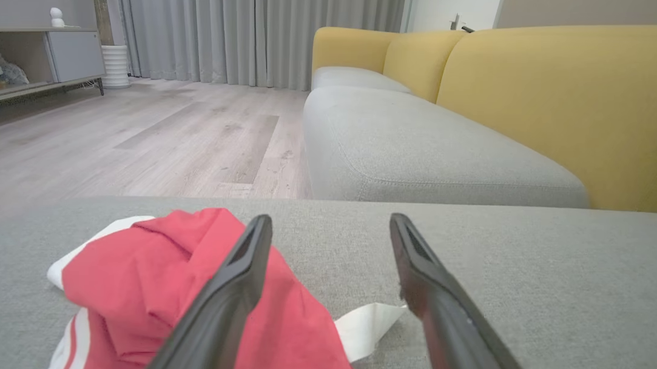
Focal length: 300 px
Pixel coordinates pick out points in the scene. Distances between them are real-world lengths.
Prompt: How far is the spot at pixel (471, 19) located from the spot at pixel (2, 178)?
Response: About 245.1 cm apart.

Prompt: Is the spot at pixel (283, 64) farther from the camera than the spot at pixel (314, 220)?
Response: Yes

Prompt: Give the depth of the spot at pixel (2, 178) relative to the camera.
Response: Around 105.3 cm.

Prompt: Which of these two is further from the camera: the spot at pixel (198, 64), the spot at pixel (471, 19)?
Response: The spot at pixel (198, 64), it's more distant.

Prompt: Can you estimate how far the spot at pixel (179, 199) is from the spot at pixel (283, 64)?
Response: Around 330.8 cm.

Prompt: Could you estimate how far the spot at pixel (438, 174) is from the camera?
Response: The camera is 57.1 cm from the spot at pixel (438, 174).

